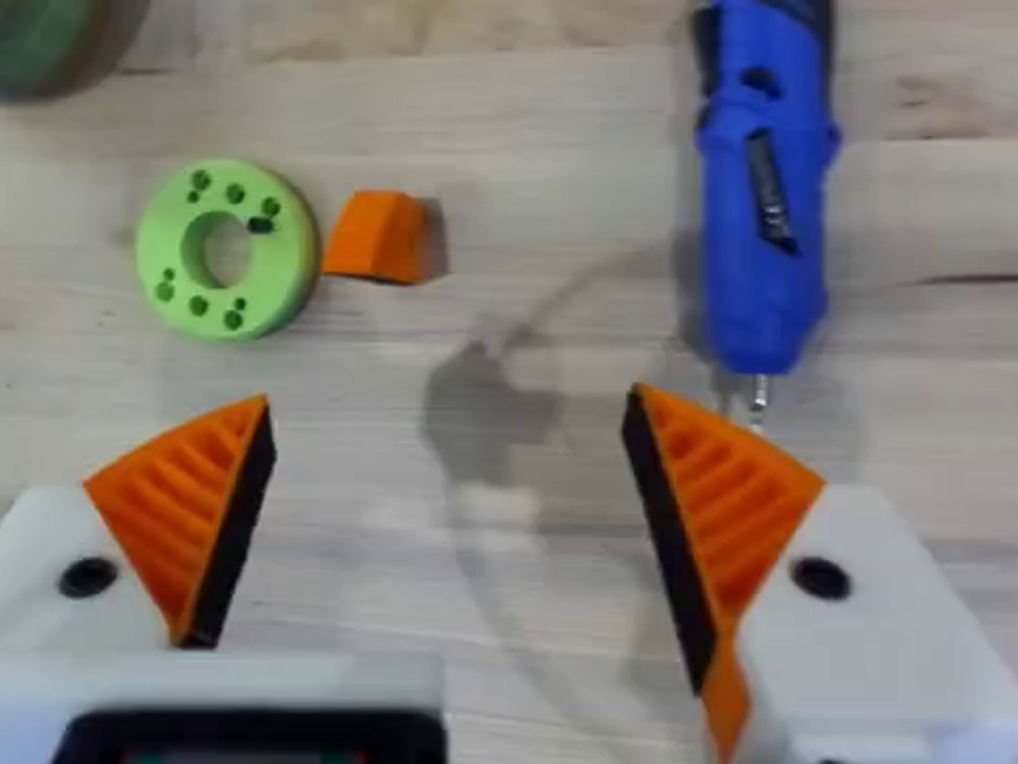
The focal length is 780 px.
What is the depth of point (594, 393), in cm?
36.1
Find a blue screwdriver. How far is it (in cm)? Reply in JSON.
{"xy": [768, 136], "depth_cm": 30.1}
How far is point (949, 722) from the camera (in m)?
0.096
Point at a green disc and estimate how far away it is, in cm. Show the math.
Pixel: (221, 189)
Opposite edges: (226, 160), (226, 338)
Apparent size = 338 - 160 = 178 px
Actual size ≈ 8.5 cm
Depth = focal length · actual size / apparent size = 780 · 8.5 / 178 = 37.2 cm
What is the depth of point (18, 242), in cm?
41.8
